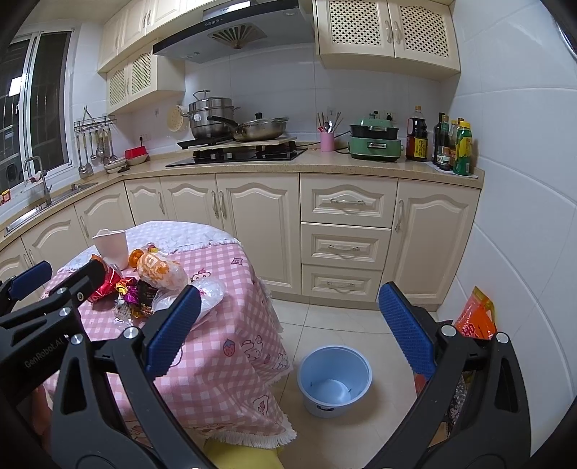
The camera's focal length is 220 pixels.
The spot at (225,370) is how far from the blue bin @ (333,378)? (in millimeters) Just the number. 731
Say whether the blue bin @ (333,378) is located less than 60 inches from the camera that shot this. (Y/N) Y
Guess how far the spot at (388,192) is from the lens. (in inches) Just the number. 32.8
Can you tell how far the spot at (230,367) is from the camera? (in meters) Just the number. 0.255
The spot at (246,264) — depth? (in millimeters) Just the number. 415
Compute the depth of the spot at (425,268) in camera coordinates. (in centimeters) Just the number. 92.6
